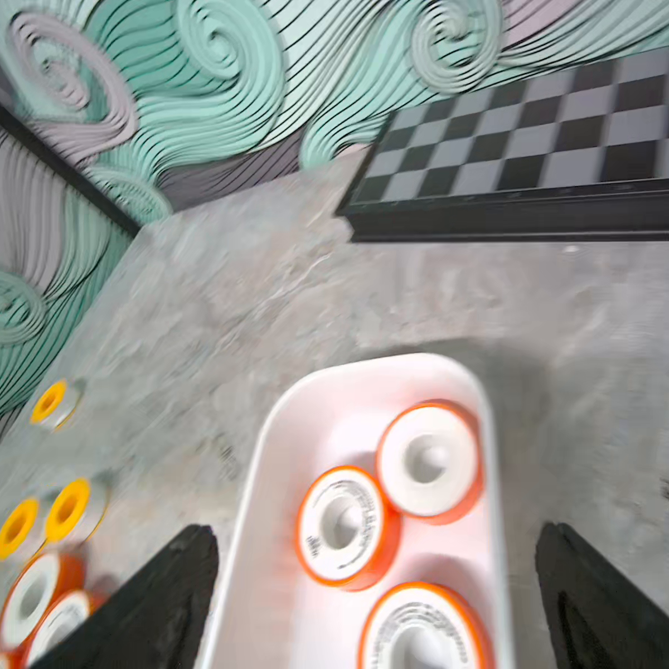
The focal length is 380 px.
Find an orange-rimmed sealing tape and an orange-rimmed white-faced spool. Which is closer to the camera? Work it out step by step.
Orange-rimmed sealing tape: pixel (422, 625), depth ≈ 21.2 cm
Orange-rimmed white-faced spool: pixel (347, 535), depth ≈ 25.6 cm
Comparison: 21.2 < 25.6
Closer: orange-rimmed sealing tape
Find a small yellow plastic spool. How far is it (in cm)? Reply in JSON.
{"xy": [76, 512], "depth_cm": 38.5}
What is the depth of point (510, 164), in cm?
33.9
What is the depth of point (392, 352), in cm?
34.1
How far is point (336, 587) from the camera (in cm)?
23.8
